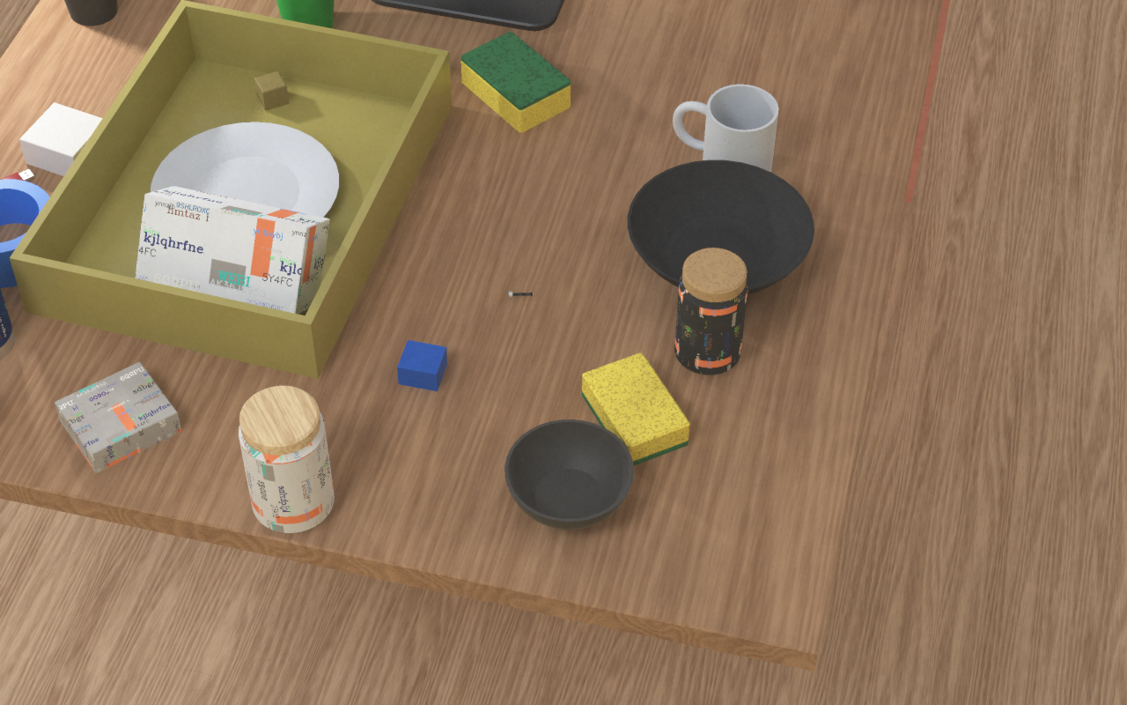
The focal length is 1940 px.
Work out how far the box at [57, 138] is from the camera's viewpoint. Report lengths in meters.
Close to 1.98 metres.
Who is nearer to the camera, the jar at [710, 311] or the block at [271, 91]?
The jar is in front.
What's the camera's distance to the spot at [330, 288]? Report lengths in meters.
I'd say 1.79 metres.
